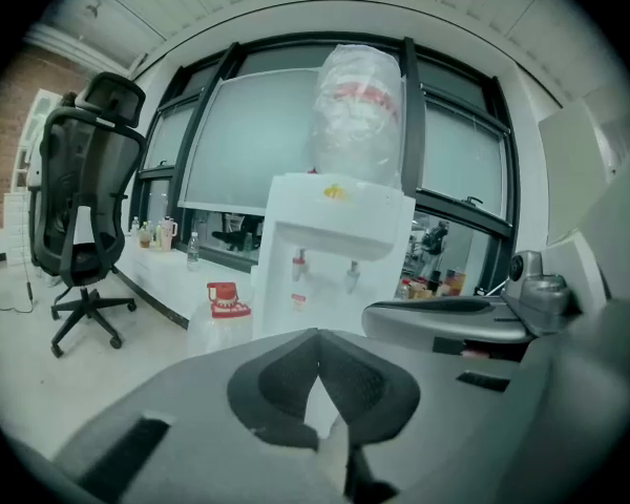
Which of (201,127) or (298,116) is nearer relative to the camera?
(298,116)

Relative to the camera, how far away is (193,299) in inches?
28.90

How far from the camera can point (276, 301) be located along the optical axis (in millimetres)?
364

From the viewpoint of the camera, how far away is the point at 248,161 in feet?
3.17

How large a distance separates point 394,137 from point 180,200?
1.52 metres

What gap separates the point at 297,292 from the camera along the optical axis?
0.36 meters

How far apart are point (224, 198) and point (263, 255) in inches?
37.94

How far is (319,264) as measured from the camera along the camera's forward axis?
1.104 feet

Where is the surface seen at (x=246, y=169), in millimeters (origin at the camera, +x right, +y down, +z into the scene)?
(-476, -571, 976)

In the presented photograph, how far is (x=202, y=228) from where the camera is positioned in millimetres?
1166

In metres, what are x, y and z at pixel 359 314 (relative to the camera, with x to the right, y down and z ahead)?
(0.100, 0.141, 0.335)

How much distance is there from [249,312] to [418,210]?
101.7cm

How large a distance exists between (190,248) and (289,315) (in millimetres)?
764

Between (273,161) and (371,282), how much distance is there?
0.99 metres

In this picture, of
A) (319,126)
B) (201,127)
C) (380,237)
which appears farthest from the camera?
(201,127)

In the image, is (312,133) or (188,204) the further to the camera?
(188,204)

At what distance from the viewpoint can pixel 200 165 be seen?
3.394 ft

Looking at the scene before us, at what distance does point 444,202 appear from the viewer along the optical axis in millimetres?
740

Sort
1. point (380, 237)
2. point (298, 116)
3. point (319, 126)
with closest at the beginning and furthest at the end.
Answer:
point (380, 237), point (319, 126), point (298, 116)

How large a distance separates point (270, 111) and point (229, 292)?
4.018ft

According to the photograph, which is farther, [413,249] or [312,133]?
[413,249]

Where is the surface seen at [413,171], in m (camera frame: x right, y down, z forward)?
(0.546, -0.449, 0.743)

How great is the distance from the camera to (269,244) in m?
0.33
